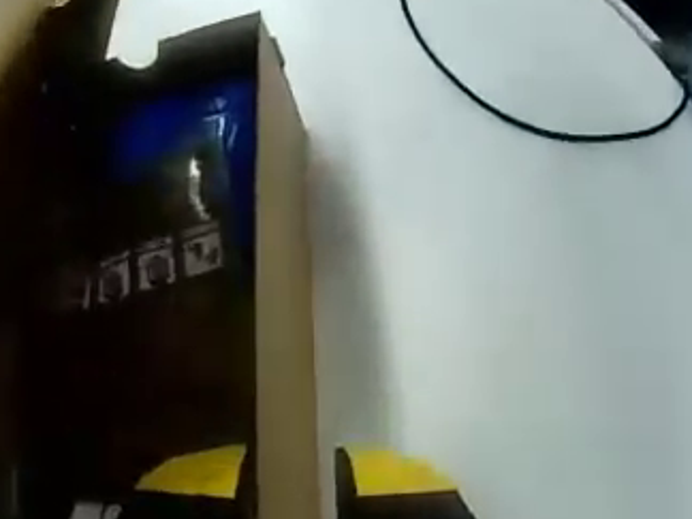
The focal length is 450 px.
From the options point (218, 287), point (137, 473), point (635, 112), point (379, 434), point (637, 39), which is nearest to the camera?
point (137, 473)

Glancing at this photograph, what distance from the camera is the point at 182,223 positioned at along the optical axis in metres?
0.18

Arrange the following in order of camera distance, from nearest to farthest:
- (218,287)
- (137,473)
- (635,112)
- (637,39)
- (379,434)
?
(137,473) → (218,287) → (379,434) → (635,112) → (637,39)

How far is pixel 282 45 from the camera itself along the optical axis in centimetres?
34.1

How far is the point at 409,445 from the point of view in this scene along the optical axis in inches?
7.42

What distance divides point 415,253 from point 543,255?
6.8cm

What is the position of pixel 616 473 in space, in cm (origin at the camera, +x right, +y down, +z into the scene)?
(12.7, 9.6, 16.2)

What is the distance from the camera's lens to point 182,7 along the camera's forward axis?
422 mm

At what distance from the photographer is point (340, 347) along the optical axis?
215 millimetres

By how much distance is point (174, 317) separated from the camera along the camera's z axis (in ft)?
0.54

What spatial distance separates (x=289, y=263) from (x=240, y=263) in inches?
0.93

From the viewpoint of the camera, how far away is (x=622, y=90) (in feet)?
0.86

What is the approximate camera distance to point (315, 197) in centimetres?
26.0

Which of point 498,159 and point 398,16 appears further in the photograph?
point 398,16

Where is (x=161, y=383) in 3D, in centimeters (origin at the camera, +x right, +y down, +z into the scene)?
(-6.7, 4.6, 15.1)

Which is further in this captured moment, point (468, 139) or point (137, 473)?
point (468, 139)

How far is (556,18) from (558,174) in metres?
0.17

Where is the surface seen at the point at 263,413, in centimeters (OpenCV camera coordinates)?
(-2.3, 4.5, 12.4)

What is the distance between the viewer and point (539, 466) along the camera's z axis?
173 millimetres

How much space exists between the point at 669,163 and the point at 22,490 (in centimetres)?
38.6

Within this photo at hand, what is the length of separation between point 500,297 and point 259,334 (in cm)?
13.1

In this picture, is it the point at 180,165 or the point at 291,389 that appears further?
the point at 180,165

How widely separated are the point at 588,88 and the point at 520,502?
0.26 m
